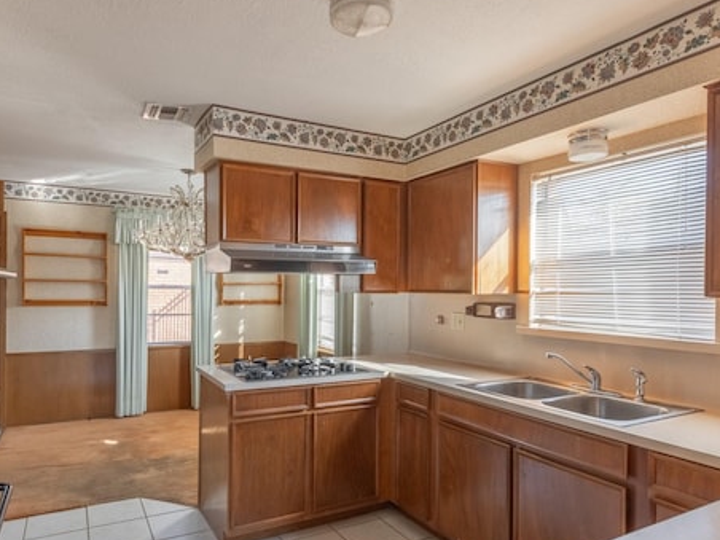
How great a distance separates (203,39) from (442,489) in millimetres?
2504

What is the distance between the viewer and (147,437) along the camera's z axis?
468 cm

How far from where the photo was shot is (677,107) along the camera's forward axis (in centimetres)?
227

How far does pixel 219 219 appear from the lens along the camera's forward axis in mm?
2931

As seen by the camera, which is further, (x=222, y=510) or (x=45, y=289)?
(x=45, y=289)

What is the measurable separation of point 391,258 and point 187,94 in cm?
168

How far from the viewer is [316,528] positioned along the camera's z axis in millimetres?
2892

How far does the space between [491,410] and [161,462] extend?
2901mm

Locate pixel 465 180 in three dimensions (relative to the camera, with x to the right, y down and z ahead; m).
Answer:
(0.63, -0.54, 3.14)

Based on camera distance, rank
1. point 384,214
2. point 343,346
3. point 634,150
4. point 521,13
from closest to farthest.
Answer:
point 521,13
point 634,150
point 384,214
point 343,346

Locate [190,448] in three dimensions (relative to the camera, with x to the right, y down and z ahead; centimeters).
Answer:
(-154, 161, 440)

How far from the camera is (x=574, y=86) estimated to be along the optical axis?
2469 mm

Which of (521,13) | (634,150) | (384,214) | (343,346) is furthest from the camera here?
(343,346)

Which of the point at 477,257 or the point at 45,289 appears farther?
the point at 45,289

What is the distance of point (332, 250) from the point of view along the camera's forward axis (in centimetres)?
332

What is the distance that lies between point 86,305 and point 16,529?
2963 mm

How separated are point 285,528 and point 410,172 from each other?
245 centimetres

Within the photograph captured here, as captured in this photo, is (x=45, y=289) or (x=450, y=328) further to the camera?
(x=45, y=289)

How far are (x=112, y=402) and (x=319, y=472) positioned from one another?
11.6 feet

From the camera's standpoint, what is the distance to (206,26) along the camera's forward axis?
79.6 inches

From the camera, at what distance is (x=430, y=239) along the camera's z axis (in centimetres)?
342

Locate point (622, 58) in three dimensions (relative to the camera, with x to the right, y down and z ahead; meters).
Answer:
(1.11, -0.90, 2.28)

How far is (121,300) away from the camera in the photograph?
5303 millimetres
